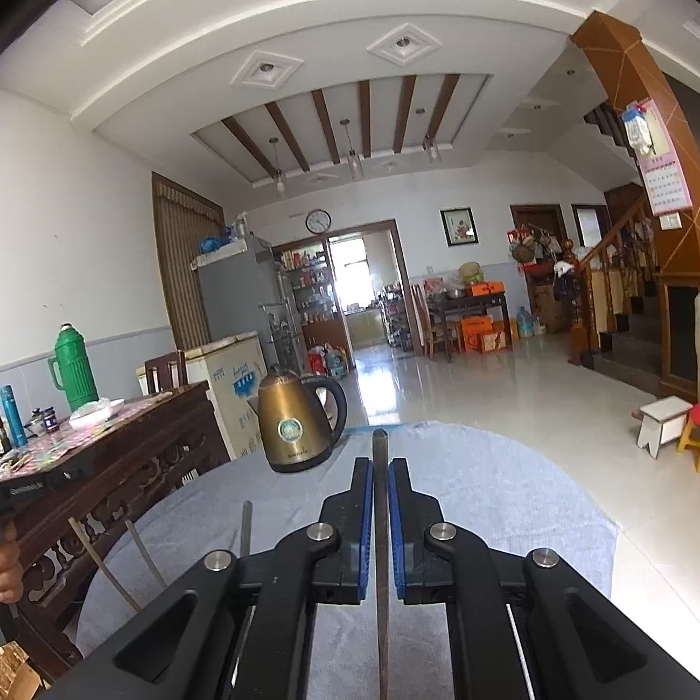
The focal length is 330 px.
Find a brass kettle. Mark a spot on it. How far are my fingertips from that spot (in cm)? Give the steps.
Where the fingertips would meet: pixel (378, 470), depth ≈ 12.9 cm
Brass kettle: pixel (300, 438), depth ≈ 67.3 cm
Ahead = object depth - fingertip depth = 67.3 - 12.9 = 54.4 cm
Right of the fingertips ≈ -15.9 cm
Down from the fingertips ≈ 8.7 cm
Total distance = √(ahead² + right² + down²) = √(54.4² + (-15.9)² + 8.7²) = 57.3 cm
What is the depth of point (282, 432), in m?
0.665
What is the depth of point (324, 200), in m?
4.184
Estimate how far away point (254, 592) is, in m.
0.063
